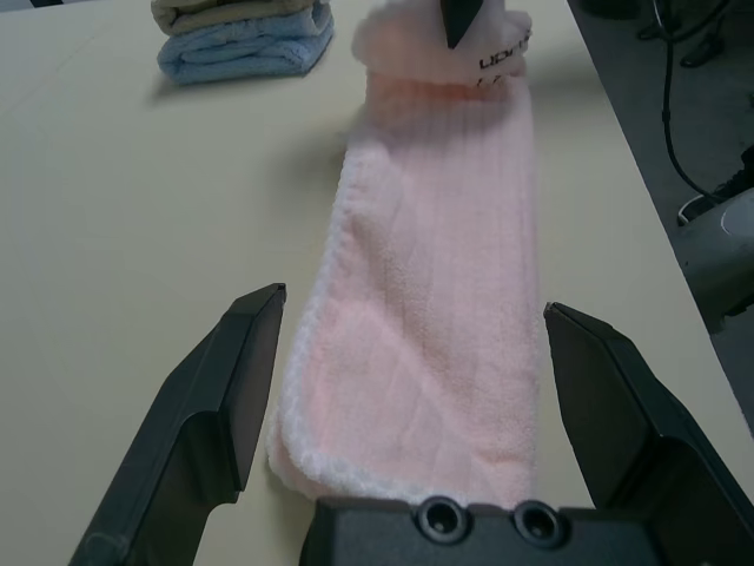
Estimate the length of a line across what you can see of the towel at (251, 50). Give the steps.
Physical size ≈ 16.9 cm
Endpoints: (163, 70), (332, 33)
Size in the image = √((332 - 163)² + (70 - 33)²) = 173 px
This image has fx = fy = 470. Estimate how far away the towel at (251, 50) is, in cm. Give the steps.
Depth = focal length · physical size / size in the image = 470 · 16.9 / 173 = 45.9 cm
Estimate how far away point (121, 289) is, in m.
0.28
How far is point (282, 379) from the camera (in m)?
0.20
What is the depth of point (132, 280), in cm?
28.1
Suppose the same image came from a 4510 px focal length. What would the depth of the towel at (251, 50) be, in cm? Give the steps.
Depth = focal length · physical size / size in the image = 4510 · 16.9 / 173 = 440.6 cm
